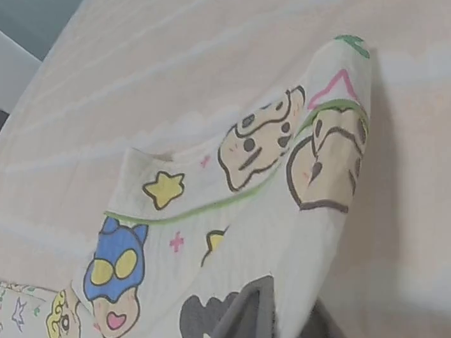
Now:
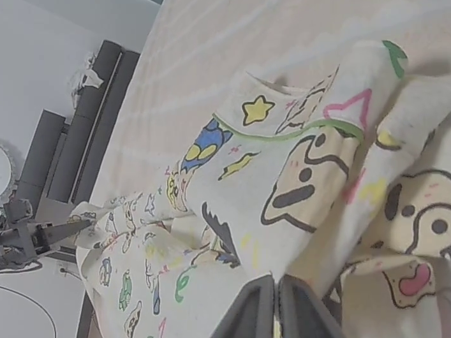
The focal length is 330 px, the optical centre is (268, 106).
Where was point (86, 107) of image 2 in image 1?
out of view
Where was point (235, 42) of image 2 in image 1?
[66, 281]
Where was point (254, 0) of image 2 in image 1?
[99, 217]
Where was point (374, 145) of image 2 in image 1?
moved
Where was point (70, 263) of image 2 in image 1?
out of view
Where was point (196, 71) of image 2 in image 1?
[22, 271]
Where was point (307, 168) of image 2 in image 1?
moved
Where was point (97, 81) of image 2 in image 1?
out of view
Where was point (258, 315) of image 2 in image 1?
on the gripper
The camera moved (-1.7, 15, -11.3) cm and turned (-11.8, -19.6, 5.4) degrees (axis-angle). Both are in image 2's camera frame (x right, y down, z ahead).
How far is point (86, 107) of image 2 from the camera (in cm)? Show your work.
In image 1: out of view, so can't triangulate
Depth by eye ≈ 212.6 cm
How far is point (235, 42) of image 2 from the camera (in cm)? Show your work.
In image 1: (66, 281)
Lens distortion: too large to triangulate
Depth by eye ≈ 34.8 cm
